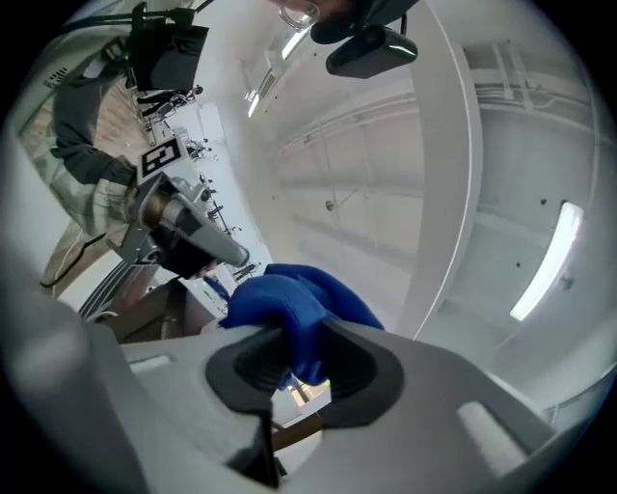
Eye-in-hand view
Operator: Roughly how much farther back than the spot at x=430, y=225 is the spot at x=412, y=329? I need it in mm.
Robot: 396 mm
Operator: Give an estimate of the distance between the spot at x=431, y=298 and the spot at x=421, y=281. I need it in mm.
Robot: 147 mm
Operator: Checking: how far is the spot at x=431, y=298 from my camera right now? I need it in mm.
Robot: 769 mm
